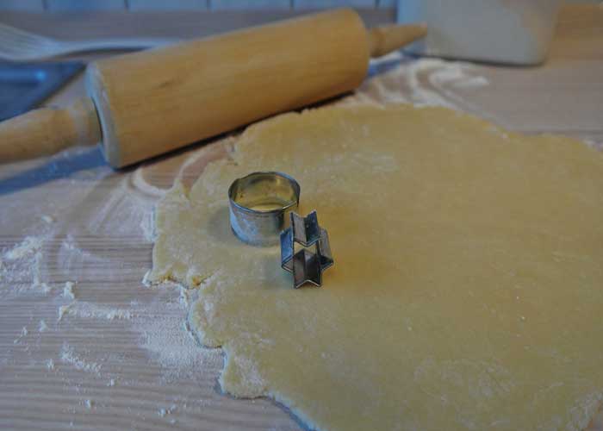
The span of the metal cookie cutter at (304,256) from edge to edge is 4 cm.
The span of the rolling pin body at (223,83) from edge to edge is 7 cm.
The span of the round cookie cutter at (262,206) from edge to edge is 4 cm.
